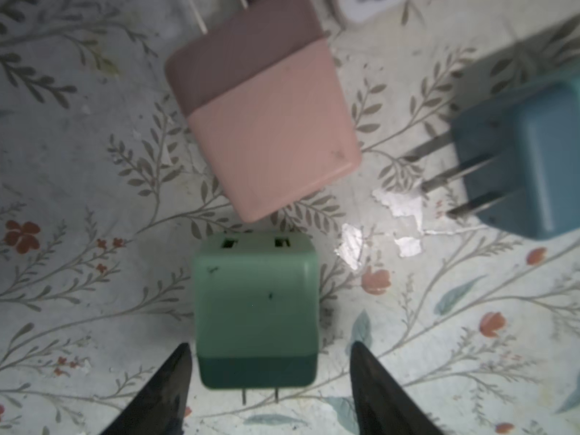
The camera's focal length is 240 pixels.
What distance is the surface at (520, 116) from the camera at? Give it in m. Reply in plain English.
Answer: From where the picture was taken, the surface at (520, 116) is about 0.071 m away.
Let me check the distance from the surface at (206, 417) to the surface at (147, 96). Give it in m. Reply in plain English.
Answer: The surface at (206, 417) and the surface at (147, 96) sit about 0.134 m from each other.
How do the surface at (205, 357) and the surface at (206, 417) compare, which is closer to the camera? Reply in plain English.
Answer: Out of the surface at (205, 357) and the surface at (206, 417), closest to the camera is the surface at (205, 357).
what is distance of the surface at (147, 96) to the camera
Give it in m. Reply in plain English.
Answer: The surface at (147, 96) has a depth from the camera of 0.082 m.
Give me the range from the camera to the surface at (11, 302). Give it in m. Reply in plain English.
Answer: The surface at (11, 302) is at a depth of 0.094 m.
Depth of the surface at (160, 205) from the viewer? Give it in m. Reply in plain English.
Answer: In camera coordinates, the surface at (160, 205) has a depth of 0.091 m.
